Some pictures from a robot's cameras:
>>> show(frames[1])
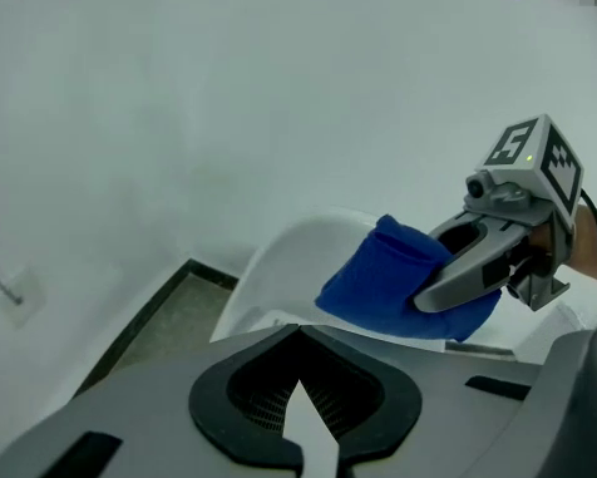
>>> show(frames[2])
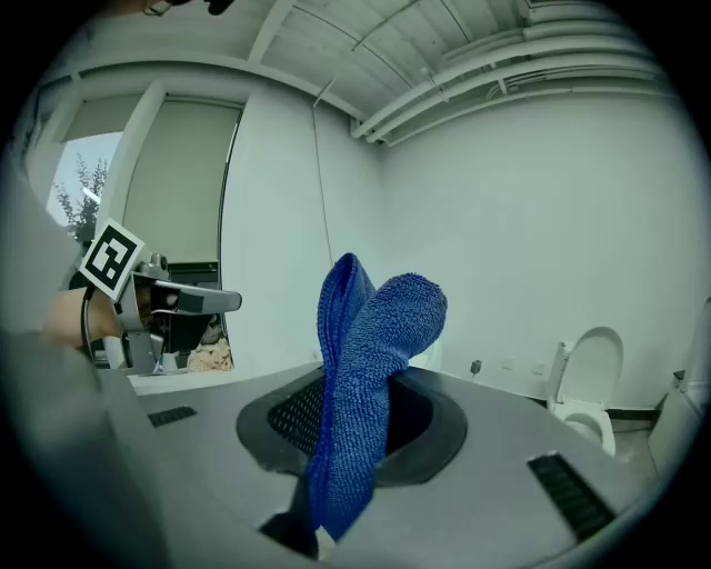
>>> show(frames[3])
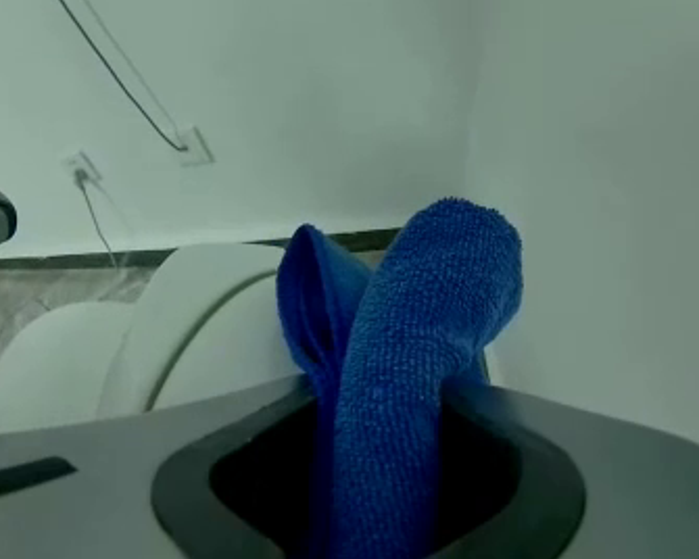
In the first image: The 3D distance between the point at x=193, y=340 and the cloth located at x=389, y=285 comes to 706 mm.
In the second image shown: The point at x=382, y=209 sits 1865 mm from the camera.
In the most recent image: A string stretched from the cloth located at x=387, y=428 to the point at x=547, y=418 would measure 40 mm.
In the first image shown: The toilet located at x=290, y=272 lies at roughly 305 mm from the camera.
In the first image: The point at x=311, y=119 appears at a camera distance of 497 mm.
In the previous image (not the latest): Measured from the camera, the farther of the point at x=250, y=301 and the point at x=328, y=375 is the point at x=250, y=301.
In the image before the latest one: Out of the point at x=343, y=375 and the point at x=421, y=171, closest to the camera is the point at x=343, y=375.
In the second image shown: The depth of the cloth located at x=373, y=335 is 84 mm.
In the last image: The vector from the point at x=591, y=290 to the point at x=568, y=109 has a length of 184 mm.
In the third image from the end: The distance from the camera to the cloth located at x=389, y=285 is 137 mm.
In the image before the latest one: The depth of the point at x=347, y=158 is 1507 mm.
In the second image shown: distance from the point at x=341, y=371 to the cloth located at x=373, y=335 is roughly 25 mm
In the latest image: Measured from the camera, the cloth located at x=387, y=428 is 79 mm away.
